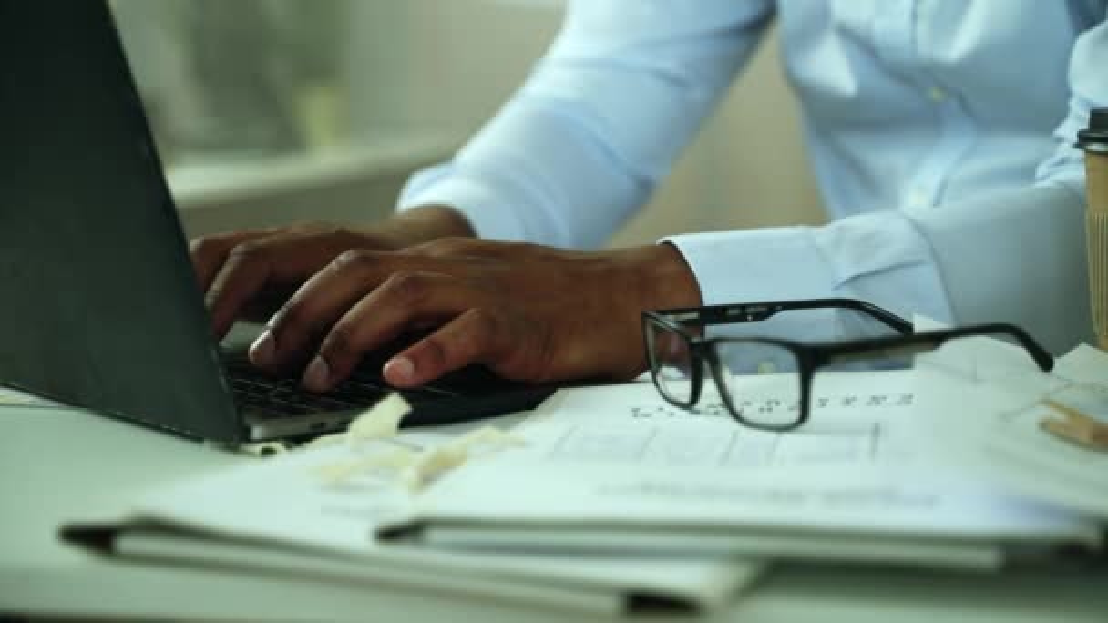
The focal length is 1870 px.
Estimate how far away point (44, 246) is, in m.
0.750
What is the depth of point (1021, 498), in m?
0.586
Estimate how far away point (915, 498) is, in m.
0.597
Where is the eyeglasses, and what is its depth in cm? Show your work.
Location: (782, 357)
Edges: (651, 365), (1037, 343)
Apparent span = √((1037 − 651)² + (365 − 343)²) = 387 px
Actual span ≈ 15.0 cm
Distance = focal length × actual span ÷ apparent span = 1870 × 15.0 ÷ 387 = 72.5 cm
